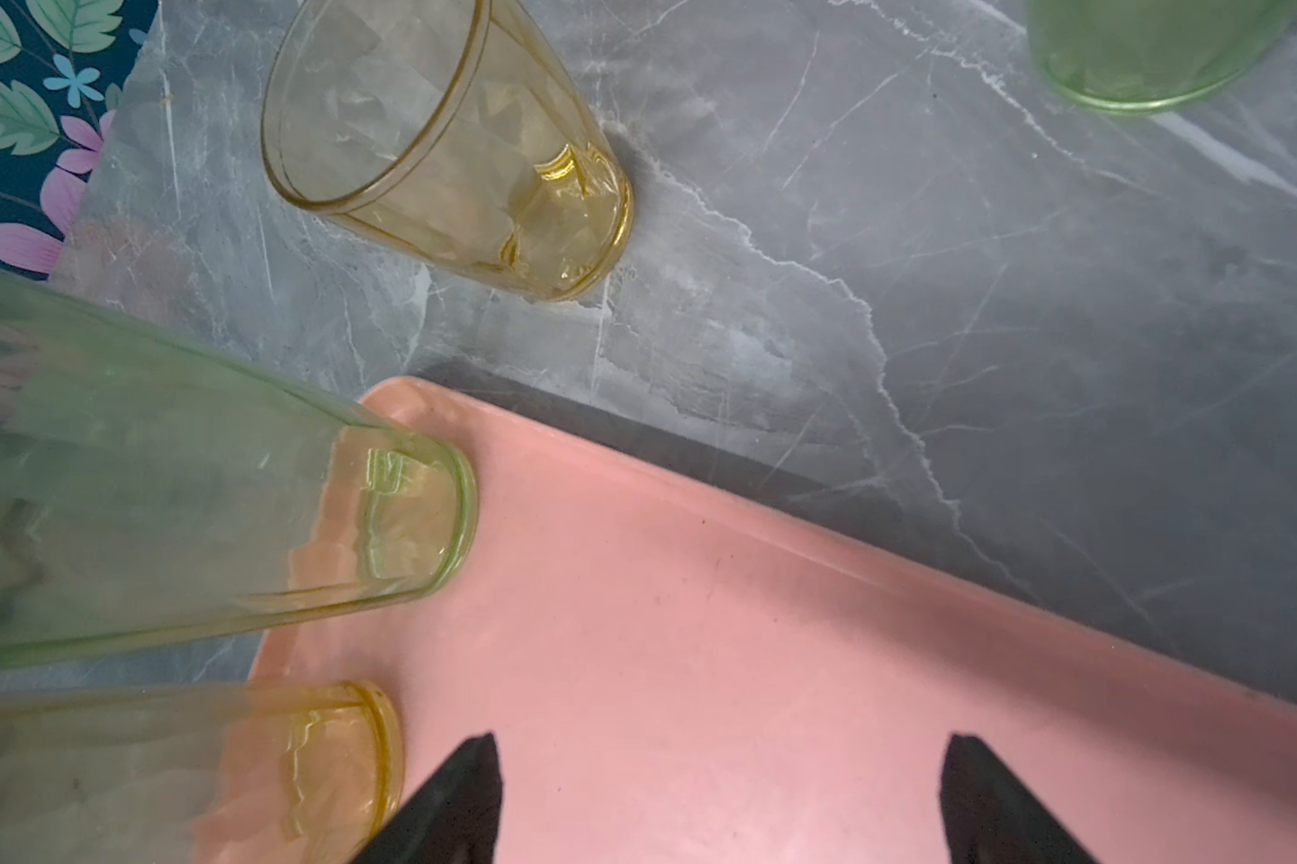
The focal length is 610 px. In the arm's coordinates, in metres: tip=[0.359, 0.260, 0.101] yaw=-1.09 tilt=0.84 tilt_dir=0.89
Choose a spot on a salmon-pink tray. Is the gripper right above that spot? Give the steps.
Salmon-pink tray: pixel (719, 678)
Spot straight below the gripper: (832, 697)
Error right in the picture ≈ -0.034 m
Error up in the picture ≈ 0.003 m
Picture right, in the arm's axes = (cos(yaw), sin(yaw)) = (cos(-1.09), sin(-1.09)) = (0.462, -0.887)
Picture up, in the arm's axes = (-sin(yaw), cos(yaw)) = (0.887, 0.462)
Move = error right * picture right + error up * picture up = -0.034 * (0.462, -0.887) + 0.003 * (0.887, 0.462) = (-0.013, 0.032) m
New position = tip + move = (0.359, 0.260) + (-0.013, 0.032) = (0.346, 0.292) m
Length of the move = sqrt((-0.013)^2 + 0.032^2) = 0.035 m
Lined up (within 0.02 m)? 0.035 >= 0.02, so no
